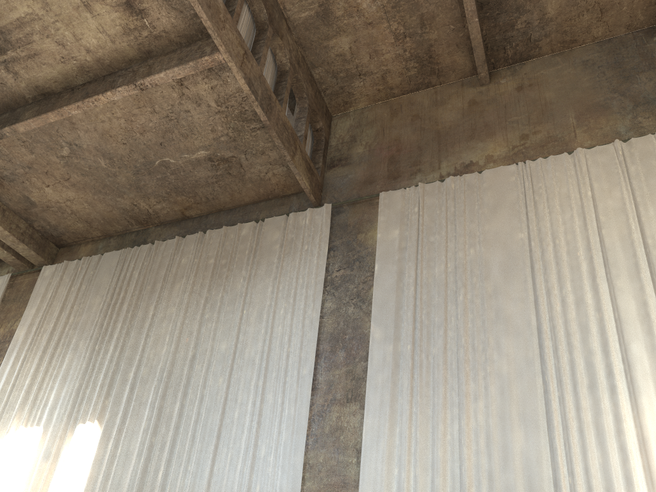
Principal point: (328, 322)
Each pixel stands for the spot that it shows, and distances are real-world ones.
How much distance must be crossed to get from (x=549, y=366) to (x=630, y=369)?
0.96m

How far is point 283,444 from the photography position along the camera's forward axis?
8638 millimetres

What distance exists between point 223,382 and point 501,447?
4769 millimetres

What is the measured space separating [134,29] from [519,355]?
25.5 ft

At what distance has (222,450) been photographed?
9.04 meters

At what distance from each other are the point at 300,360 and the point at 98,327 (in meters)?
4.97

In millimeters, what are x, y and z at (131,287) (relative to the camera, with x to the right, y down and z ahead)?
(-4227, -747, 12080)

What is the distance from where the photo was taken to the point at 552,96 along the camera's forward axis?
10418 mm

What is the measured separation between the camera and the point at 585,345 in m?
7.62

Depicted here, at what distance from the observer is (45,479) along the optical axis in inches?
399

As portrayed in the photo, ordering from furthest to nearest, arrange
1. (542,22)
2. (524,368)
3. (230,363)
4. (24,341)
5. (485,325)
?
(24,341) > (542,22) > (230,363) > (485,325) > (524,368)

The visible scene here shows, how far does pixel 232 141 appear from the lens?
35.2 feet

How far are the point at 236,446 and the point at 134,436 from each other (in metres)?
2.16

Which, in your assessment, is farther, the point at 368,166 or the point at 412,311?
the point at 368,166

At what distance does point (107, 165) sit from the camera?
1160 centimetres

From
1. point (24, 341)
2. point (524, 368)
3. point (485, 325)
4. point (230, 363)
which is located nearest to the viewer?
point (524, 368)

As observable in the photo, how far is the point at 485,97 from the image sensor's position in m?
11.1

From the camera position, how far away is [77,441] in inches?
409

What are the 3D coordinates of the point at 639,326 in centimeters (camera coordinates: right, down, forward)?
(415, 6, 749)

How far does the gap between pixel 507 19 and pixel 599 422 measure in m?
7.70

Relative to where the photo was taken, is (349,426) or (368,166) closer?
(349,426)

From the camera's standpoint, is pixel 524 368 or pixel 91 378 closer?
pixel 524 368

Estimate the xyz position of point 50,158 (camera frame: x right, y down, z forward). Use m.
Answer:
(-5.71, -3.36, 11.57)
